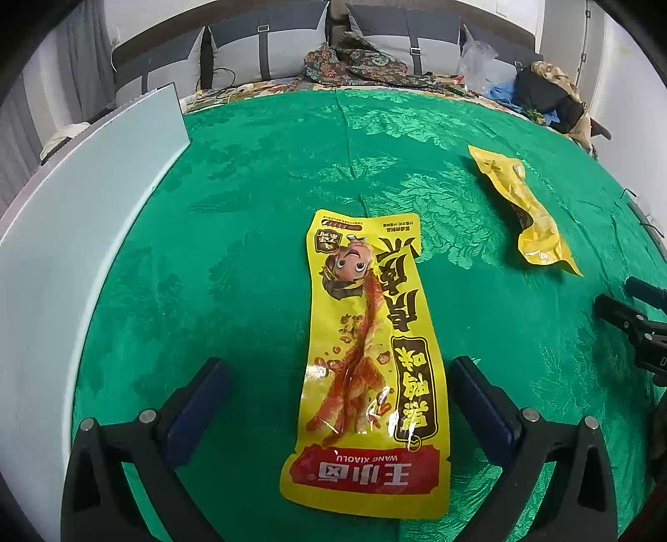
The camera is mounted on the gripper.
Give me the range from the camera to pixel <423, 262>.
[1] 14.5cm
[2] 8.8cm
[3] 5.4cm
[1] 14.5cm

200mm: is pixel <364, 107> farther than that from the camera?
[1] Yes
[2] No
[1] Yes

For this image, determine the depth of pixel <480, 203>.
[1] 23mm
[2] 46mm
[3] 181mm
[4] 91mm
[3] 181mm

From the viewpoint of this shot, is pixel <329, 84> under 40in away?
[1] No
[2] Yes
[2] Yes

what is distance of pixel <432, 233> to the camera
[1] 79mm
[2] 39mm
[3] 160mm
[3] 160mm

